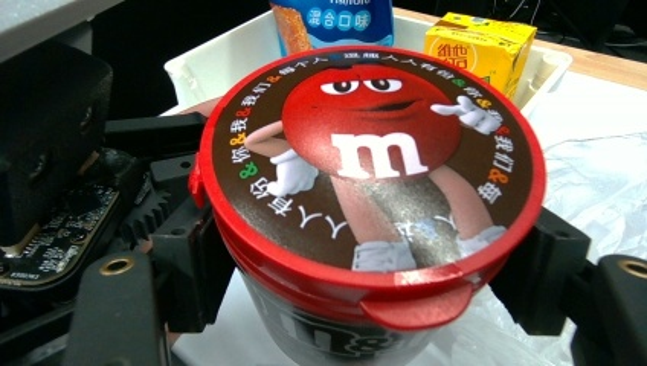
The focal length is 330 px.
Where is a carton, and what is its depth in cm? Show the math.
Pixel: (484, 44)
Opposite edges: (429, 30), (524, 63)
Size in pixels = √((524 − 429)² + (63 − 30)²) = 101 px
Real size ≈ 6.8 cm
Distance from the camera = focal length × real size / size in pixels = 330 × 6.8 / 101 = 22.2 cm
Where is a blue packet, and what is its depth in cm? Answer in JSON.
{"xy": [318, 23], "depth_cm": 29.0}
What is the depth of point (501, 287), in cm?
8.3
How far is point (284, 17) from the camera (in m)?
0.312
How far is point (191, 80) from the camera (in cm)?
32.2
